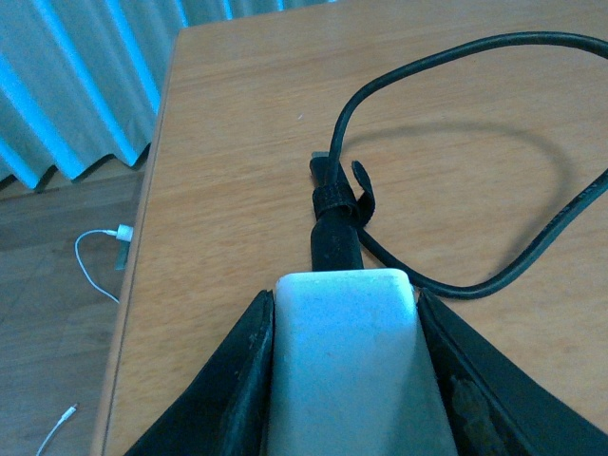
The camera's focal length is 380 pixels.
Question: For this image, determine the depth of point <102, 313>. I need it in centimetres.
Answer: 78.2cm.

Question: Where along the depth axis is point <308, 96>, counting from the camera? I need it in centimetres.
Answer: 23.6cm.

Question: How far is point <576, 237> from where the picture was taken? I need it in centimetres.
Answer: 13.7cm.

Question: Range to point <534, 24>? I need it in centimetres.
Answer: 27.9cm.

